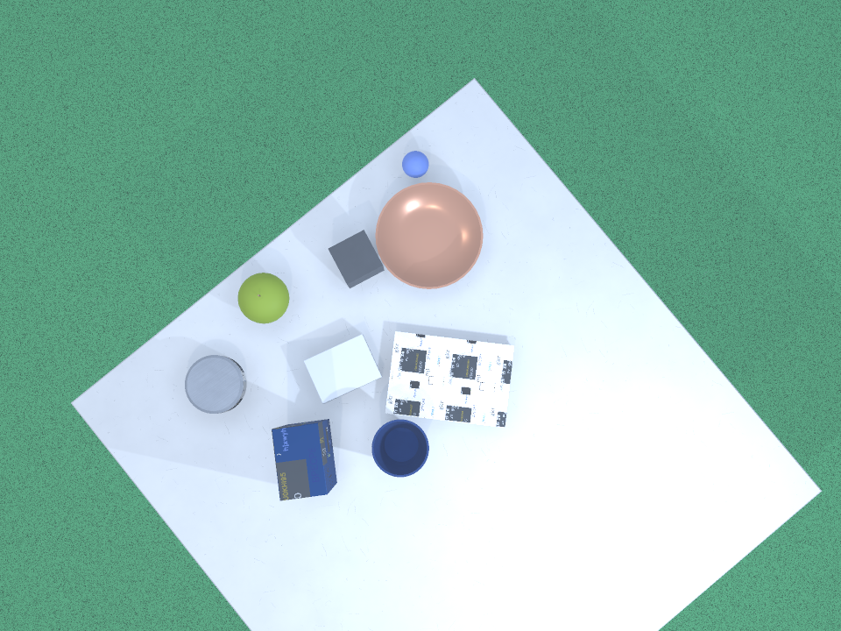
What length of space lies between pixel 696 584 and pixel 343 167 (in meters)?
1.127

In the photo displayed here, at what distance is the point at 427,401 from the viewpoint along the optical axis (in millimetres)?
1396

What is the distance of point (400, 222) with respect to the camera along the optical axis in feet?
4.676

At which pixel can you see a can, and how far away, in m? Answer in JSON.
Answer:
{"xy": [215, 384], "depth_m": 1.379}

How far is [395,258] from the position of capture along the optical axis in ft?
4.641

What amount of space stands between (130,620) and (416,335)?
1.031m

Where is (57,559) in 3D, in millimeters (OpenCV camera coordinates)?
(-759, 510, 1997)

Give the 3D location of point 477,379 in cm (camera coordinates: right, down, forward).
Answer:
(8.4, 9.3, 139.9)

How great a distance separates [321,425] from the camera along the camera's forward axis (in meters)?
1.295

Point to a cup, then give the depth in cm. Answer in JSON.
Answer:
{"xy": [400, 448], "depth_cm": 140.4}

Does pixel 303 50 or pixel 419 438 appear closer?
pixel 419 438

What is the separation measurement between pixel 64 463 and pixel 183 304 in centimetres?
41.5

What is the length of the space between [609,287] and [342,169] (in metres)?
0.823

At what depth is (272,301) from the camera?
1.359m

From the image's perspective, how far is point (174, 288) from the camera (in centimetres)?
204.0

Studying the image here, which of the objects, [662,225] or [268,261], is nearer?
[268,261]

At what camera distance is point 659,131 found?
206.9 cm

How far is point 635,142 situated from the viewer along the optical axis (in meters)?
2.067
